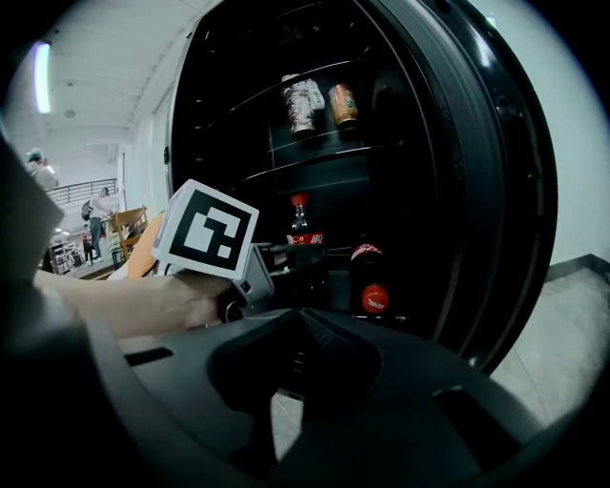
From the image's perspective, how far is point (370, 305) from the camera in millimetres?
142

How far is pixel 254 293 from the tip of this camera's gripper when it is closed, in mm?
38

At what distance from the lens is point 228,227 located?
102 millimetres

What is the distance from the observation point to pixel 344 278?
0.287 meters

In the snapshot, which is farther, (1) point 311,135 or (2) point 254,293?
(1) point 311,135

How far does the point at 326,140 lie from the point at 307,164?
9.91 inches

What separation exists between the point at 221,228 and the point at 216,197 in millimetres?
24

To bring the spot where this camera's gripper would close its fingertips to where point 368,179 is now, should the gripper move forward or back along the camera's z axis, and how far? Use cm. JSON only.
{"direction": "forward", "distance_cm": 23.1}

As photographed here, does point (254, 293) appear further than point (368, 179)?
No

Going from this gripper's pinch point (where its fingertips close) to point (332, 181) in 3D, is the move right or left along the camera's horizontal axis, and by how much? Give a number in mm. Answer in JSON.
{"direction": "right", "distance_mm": 82}

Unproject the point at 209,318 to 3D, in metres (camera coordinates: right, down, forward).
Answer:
(-0.083, 0.067, 0.103)

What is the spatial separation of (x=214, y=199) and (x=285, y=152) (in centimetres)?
38.3

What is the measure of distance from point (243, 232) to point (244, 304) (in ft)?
0.205

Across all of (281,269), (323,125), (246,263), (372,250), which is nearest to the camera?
(246,263)

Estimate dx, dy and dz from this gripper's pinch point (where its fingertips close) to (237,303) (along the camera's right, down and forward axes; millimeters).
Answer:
(-55, 4, 14)

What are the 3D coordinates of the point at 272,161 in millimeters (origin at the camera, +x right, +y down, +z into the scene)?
(-103, -256, 416)

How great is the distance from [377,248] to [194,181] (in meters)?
0.259

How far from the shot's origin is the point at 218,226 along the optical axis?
0.097 meters

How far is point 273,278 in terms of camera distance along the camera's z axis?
0.146 meters

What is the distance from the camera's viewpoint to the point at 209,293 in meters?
0.102

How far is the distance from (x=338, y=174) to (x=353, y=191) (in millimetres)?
59

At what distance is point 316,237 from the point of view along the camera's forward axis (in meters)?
0.218

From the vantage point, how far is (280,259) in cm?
15.2

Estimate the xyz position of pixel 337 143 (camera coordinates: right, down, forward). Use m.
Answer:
(0.090, -0.267, 0.339)

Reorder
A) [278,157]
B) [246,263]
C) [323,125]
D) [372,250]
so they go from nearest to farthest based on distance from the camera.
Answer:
[246,263] → [372,250] → [323,125] → [278,157]

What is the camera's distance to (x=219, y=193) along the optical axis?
99mm
